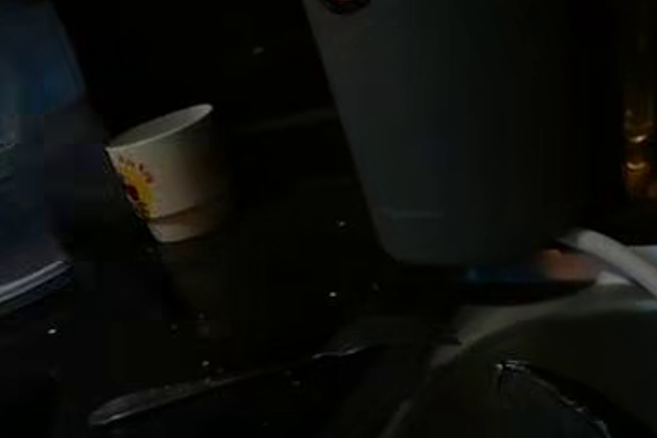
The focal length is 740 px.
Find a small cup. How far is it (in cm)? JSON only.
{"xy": [170, 162], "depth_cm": 51.6}
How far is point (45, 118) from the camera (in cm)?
53.9
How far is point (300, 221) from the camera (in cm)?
49.4
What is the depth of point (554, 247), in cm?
35.9
